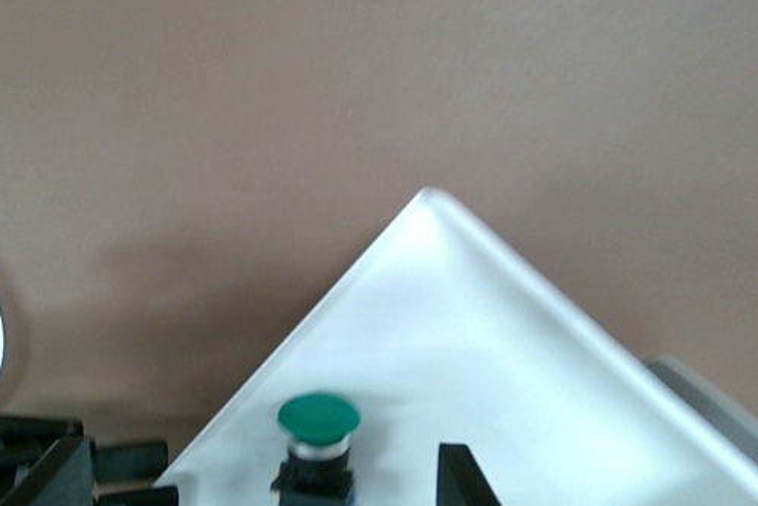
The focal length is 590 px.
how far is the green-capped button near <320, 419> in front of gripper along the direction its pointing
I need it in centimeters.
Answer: Something like 11.8 cm.
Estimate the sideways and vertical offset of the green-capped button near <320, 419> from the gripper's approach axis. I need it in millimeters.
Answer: It's 18 mm to the right and 40 mm down in the gripper's frame.
